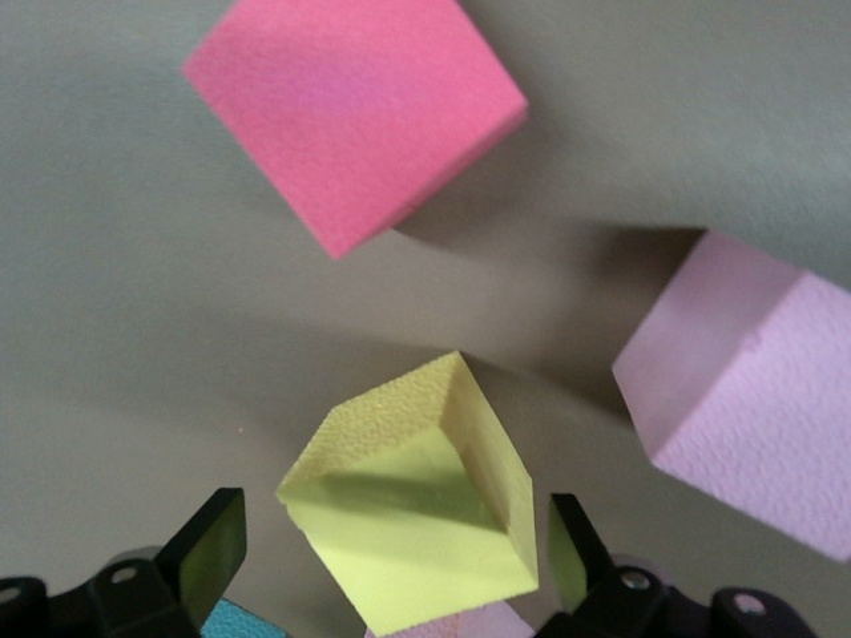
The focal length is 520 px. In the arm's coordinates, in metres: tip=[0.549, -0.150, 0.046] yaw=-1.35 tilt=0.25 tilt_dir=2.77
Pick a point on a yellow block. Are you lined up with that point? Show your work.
Yellow block: pixel (419, 512)
Spot straight below the gripper: (397, 519)
Error right in the picture ≈ 0.008 m
Error up in the picture ≈ 0.008 m
Picture right, in the arm's axes = (cos(yaw), sin(yaw)) = (cos(-1.35), sin(-1.35)) = (0.219, -0.976)
Picture up, in the arm's axes = (-sin(yaw), cos(yaw)) = (0.976, 0.219)
Move = error right * picture right + error up * picture up = 0.008 * (0.219, -0.976) + 0.008 * (0.976, 0.219) = (0.010, -0.006) m
Goal = tip + move = (0.549, -0.150) + (0.010, -0.006) = (0.559, -0.156) m
Distance to move = sqrt(0.010^2 + (-0.006)^2) = 0.012 m
Lined up (within 0.02 m)? 0.012 < 0.02, so yes
